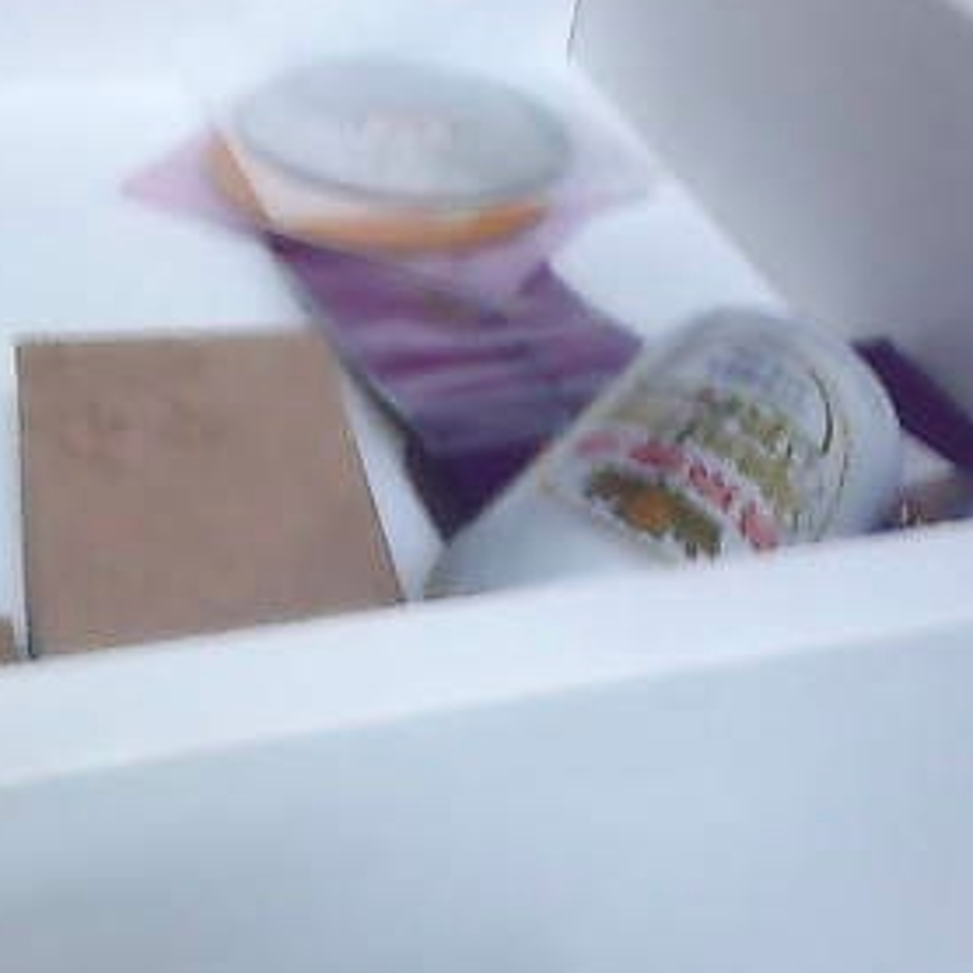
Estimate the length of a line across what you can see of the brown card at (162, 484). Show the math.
Physical size ≈ 8.0 cm
Edge pixels: (25, 500), (359, 463)
Size in pixels = √((359 - 25)² + (500 - 463)²) = 336 px
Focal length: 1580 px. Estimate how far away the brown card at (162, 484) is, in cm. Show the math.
Distance from the camera = focal length × physical size / size in pixels = 1580 × 8.0 / 336 = 37.6 cm
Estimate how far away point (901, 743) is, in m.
0.22
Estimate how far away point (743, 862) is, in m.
0.22
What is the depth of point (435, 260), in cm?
50.1
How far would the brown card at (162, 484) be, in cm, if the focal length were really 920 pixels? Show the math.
Distance from the camera = focal length × physical size / size in pixels = 920 × 8.0 / 336 = 21.9 cm
